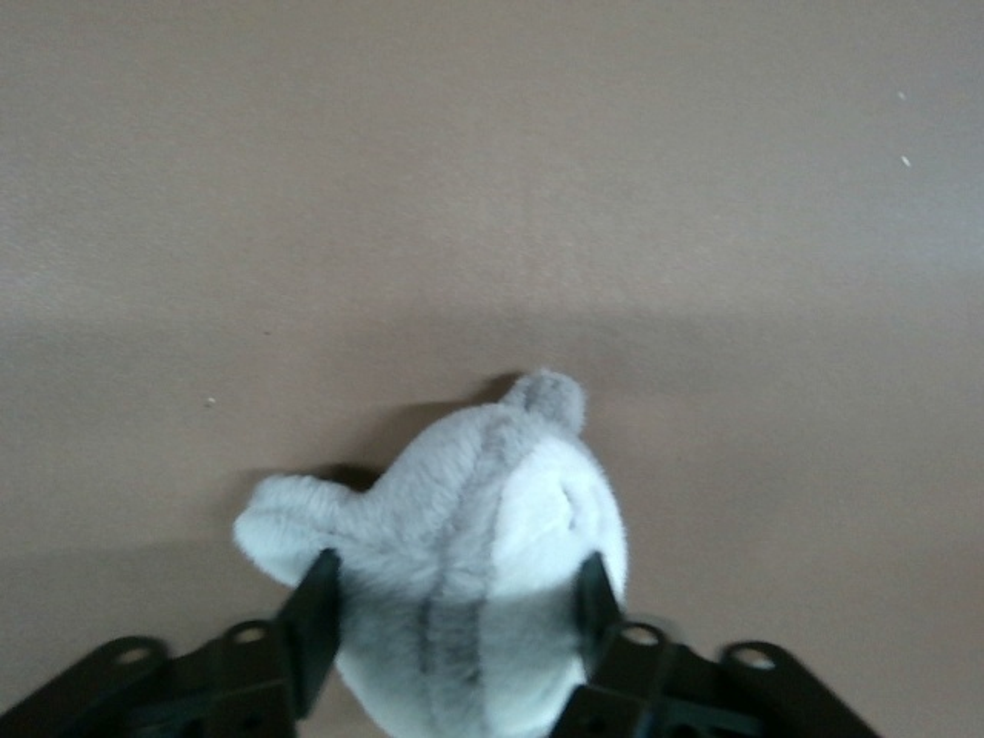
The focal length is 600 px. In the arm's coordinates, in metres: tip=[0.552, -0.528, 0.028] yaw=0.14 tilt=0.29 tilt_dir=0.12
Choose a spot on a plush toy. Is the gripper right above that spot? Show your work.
Plush toy: at (463, 549)
Where the gripper would land: (459, 600)
Gap right in the image ≈ -0.004 m
Gap up in the image ≈ 0.023 m
Image right, in the arm's axes = (cos(yaw), sin(yaw)) = (cos(0.14), sin(0.14)) = (0.990, 0.140)
Image up, in the arm's axes = (-sin(yaw), cos(yaw)) = (-0.140, 0.990)
Move = gap right × image right + gap up × image up = -0.004 × (0.990, 0.140) + 0.023 × (-0.140, 0.990) = (-0.007, 0.022) m
Target = tip + move = (0.552, -0.528) + (-0.007, 0.022) = (0.545, -0.506) m
Distance to move = √((-0.007)² + 0.022²) = 0.023 m
Lined up (within 0.02 m)? 0.023 ≥ 0.02, so no
